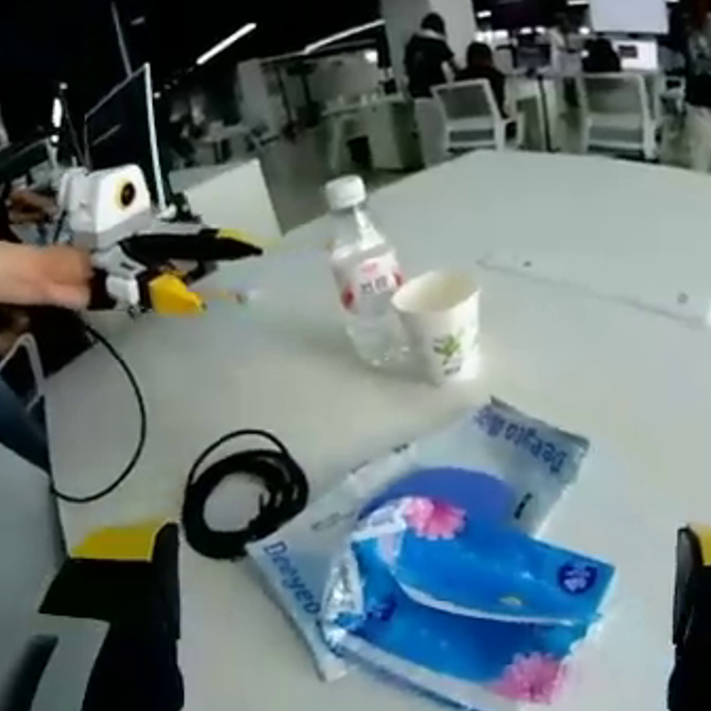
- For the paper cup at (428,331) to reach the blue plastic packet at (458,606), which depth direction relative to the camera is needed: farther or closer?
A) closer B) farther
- A)
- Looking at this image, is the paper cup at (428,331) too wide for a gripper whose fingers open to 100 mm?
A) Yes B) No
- B)
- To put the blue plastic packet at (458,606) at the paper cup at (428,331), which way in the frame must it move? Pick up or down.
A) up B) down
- A)
